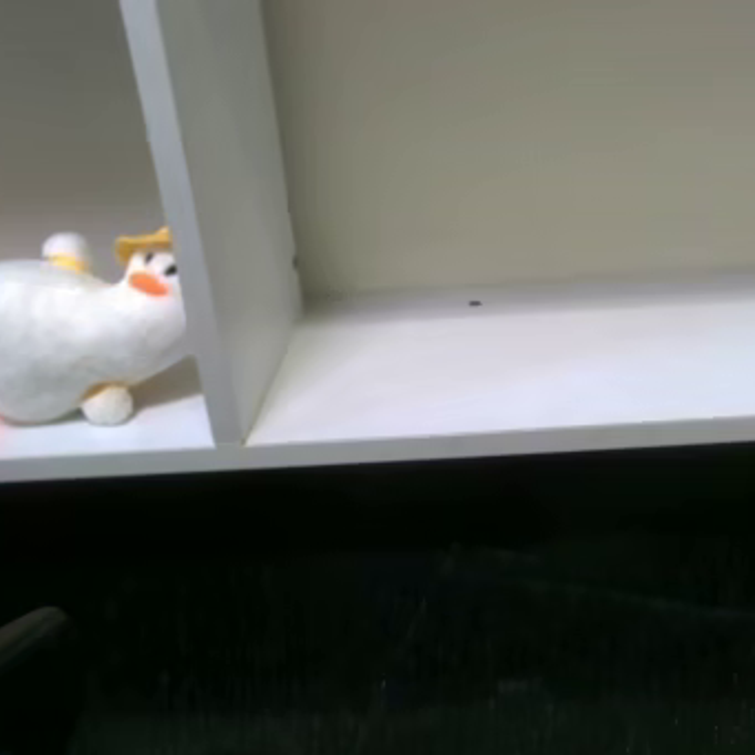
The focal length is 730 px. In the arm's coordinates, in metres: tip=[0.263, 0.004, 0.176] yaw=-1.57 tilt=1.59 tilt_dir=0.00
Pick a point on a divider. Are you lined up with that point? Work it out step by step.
Divider: at (195, 36)
Spot straight below the gripper: below the picture
Error right in the picture: about -0.090 m
Error up in the picture: about 0.248 m
Picture right, in the arm's axes = (cos(yaw), sin(yaw)) = (cos(-1.57), sin(-1.57)) = (0.001, -1.000)
Picture up, in the arm's axes = (-sin(yaw), cos(yaw)) = (1.000, 0.001)
Move = error right * picture right + error up * picture up = -0.090 * (0.001, -1.000) + 0.248 * (1.000, 0.001) = (0.248, 0.090) m
New position = tip + move = (0.263, 0.004) + (0.248, 0.090) = (0.511, 0.094) m
Distance to move = sqrt(0.248^2 + 0.090^2) = 0.264 m
Lined up (within 0.02 m)? 0.264 >= 0.02, so no
